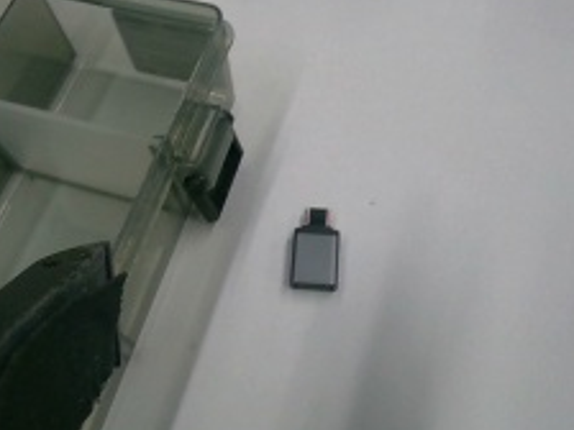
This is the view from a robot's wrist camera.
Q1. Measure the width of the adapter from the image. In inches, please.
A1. 0.6

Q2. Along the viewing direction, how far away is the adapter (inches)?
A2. 6.8

